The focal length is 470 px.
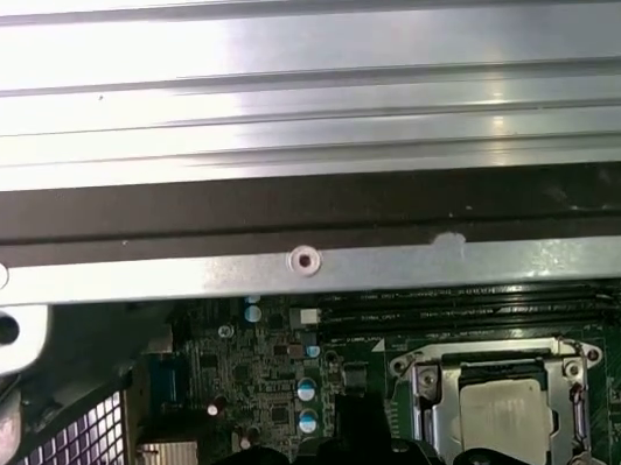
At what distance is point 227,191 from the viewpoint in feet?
0.24

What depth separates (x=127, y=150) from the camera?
0.848 ft

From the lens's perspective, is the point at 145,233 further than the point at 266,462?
No

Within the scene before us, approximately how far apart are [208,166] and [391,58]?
11.6 centimetres

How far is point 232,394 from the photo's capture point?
222mm

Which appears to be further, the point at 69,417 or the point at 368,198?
the point at 69,417

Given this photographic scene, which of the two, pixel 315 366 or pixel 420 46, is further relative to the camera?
pixel 420 46

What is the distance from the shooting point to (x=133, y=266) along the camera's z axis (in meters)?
0.07

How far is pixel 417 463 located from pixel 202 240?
0.248 feet

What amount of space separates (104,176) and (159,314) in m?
0.13

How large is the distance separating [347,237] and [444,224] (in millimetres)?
15

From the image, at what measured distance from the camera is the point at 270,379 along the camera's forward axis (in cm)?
22.1

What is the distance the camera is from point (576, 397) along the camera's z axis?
210 millimetres

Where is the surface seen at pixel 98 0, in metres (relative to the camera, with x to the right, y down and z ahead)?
(-0.113, -0.124, 0.250)

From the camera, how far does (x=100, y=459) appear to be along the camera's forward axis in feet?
0.55

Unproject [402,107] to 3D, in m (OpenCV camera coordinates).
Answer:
(0.050, -0.068, 0.252)

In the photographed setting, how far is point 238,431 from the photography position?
0.22 m

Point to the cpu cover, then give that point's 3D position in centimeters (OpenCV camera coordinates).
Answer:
(427, 421), at (5.5, 8.8, 21.3)
